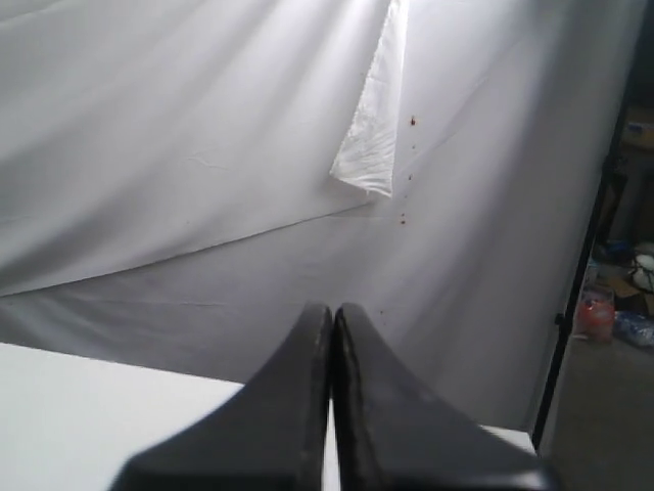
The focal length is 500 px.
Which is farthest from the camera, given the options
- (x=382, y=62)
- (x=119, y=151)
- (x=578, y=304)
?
(x=578, y=304)

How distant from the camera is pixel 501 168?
1.193m

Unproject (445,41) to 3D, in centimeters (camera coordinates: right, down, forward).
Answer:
(25.9, -40.0, 110.5)

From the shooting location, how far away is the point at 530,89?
3.719 ft

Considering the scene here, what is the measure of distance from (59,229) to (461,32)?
106.0 centimetres

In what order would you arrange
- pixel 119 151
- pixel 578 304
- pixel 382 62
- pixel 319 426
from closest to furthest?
1. pixel 319 426
2. pixel 382 62
3. pixel 119 151
4. pixel 578 304

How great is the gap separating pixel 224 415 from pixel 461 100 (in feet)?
3.823

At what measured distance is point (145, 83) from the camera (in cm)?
113.9

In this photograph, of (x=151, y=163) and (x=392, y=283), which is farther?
(x=392, y=283)

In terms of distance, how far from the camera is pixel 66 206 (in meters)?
1.243

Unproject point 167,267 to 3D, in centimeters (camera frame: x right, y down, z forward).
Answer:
(-40.9, 10.9, 129.6)

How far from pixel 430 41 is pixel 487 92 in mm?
173

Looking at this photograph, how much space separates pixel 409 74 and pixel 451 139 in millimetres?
180

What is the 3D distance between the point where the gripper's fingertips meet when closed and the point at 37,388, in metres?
0.741

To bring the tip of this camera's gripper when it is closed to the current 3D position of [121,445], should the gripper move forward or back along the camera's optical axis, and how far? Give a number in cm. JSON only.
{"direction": "forward", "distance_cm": 50.9}

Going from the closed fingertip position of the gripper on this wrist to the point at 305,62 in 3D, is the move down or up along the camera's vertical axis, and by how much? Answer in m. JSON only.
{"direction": "up", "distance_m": 0.393}

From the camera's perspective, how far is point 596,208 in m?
1.197

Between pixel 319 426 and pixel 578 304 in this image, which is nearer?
pixel 319 426

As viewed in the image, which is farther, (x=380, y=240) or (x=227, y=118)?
(x=380, y=240)

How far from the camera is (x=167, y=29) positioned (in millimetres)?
1099

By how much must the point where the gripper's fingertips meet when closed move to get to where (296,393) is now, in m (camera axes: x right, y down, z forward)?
(-0.006, -0.008, -0.044)

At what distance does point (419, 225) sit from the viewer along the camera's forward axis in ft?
4.086

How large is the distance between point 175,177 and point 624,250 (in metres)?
2.983

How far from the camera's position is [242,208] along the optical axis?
4.059 ft

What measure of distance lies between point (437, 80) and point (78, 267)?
99.9cm

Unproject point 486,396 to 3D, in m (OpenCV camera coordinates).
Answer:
(0.435, 0.464, 1.377)

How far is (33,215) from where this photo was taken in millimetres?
1253
